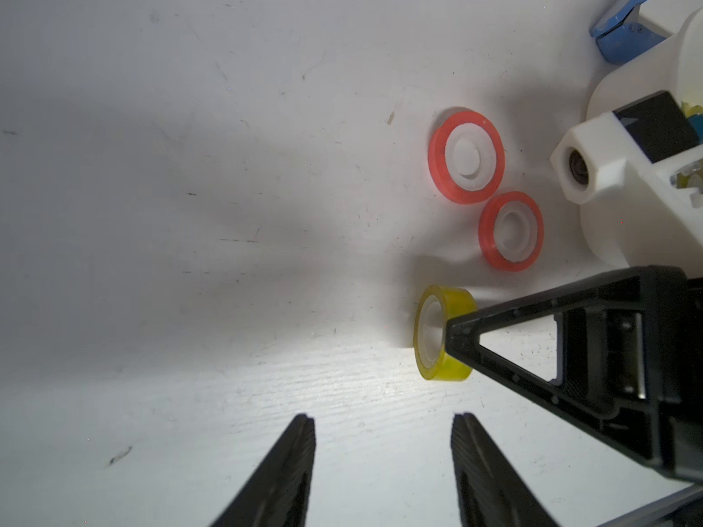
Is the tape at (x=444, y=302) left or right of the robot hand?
Right
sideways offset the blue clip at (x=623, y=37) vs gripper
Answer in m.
0.178 m to the right
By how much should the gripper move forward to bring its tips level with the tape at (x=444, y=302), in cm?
6.6 cm
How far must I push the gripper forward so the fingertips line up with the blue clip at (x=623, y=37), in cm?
20.5 cm
